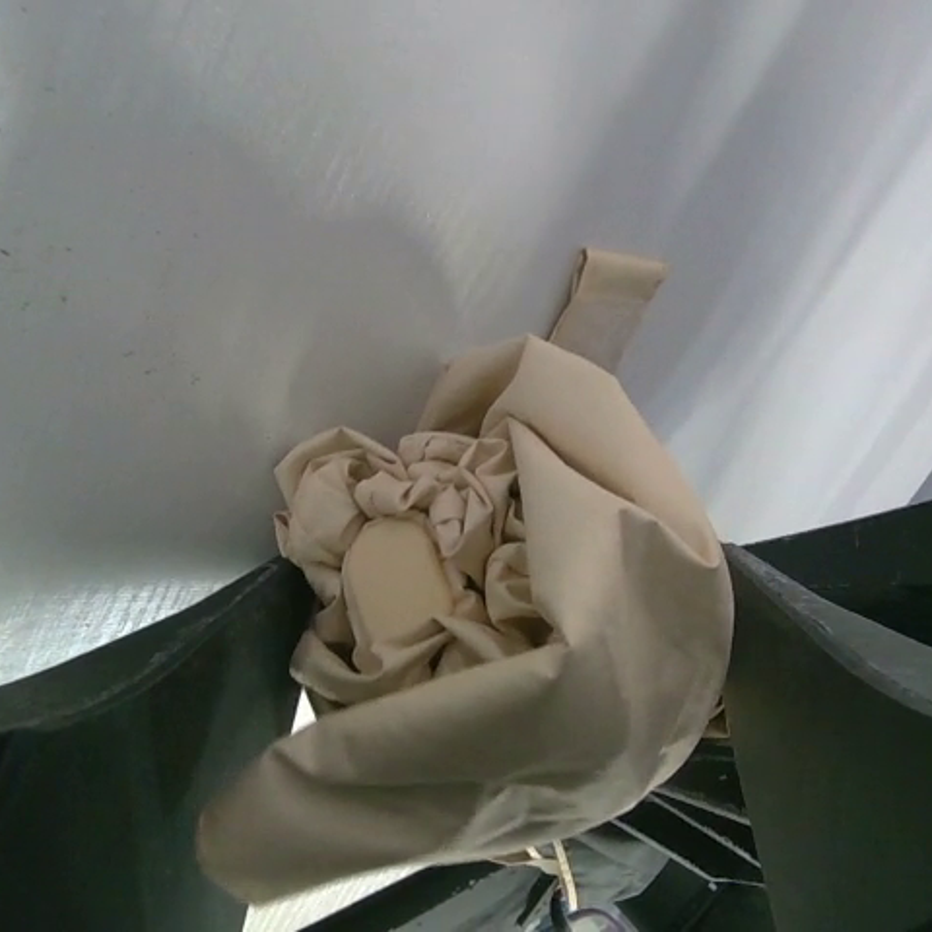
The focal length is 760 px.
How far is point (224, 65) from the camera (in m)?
0.091
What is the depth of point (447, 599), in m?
0.111
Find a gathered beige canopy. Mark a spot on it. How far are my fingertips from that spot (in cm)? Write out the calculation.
Where the fingertips would meet: pixel (504, 562), depth ~ 14.9 cm
Gathered beige canopy: pixel (509, 661), depth ~ 9.7 cm
Forward = object depth - fingertip depth = 9.7 - 14.9 = -5.2 cm
Right of the fingertips ~ 0.1 cm
Down from the fingertips ~ 0.7 cm
Distance = sqrt(forward**2 + right**2 + down**2) = sqrt((-5.2)**2 + 0.1**2 + 0.7**2) = 5.2 cm
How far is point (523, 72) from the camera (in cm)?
12.2
